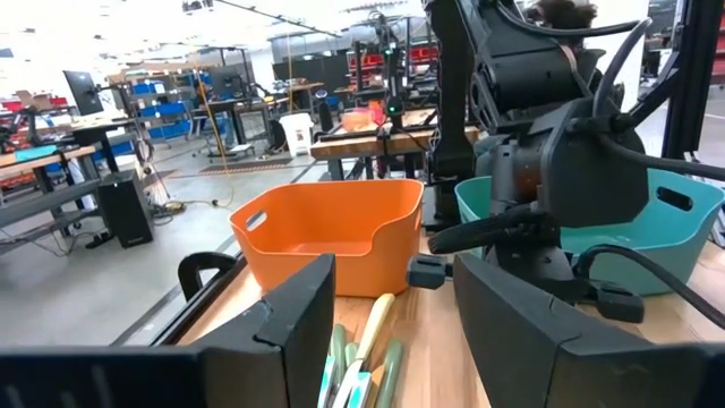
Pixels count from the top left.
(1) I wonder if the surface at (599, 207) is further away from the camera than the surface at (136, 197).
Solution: No
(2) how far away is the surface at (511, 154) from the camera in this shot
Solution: About 0.28 meters
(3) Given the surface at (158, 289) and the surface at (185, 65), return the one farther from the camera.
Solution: The surface at (185, 65)
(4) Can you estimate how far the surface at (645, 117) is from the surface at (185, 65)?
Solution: About 5.84 meters
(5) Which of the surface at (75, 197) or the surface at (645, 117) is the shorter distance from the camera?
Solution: The surface at (645, 117)
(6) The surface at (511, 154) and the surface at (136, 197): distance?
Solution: About 3.57 meters
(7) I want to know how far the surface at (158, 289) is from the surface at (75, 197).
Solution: About 1.55 meters
